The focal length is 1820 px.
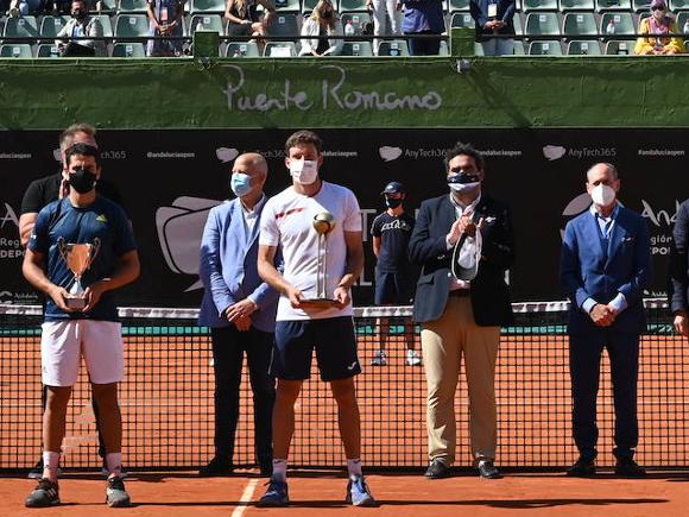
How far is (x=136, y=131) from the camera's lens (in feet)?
71.9

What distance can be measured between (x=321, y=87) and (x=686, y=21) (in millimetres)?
5586

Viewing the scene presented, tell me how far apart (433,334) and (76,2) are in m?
12.8

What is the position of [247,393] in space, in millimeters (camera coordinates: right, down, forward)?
(-875, 1223, 16420)

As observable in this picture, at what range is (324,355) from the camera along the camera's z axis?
33.5ft

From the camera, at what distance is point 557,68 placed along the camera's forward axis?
71.6 feet

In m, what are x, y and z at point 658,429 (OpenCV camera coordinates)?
(2.38, 1.30, 13.79)

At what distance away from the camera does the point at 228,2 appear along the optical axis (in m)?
23.6

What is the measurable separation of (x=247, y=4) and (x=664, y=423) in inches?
426

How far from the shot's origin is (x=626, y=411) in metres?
11.5

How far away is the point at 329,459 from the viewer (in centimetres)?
1250

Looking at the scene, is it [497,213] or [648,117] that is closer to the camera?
[497,213]

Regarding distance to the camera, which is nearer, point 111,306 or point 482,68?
point 111,306

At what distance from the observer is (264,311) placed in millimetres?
11230

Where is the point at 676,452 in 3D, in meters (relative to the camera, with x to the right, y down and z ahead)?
(2.35, 1.37, 12.85)

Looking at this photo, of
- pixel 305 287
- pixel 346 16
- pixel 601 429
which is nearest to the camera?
pixel 305 287

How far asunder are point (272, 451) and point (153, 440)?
301 centimetres

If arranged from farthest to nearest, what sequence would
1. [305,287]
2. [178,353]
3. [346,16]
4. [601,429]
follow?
[346,16] > [178,353] > [601,429] > [305,287]

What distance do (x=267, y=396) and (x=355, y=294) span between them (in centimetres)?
989

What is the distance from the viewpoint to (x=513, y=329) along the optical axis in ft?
67.0

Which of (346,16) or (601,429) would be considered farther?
(346,16)

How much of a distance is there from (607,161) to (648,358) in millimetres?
3713

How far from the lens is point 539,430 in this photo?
13885 mm
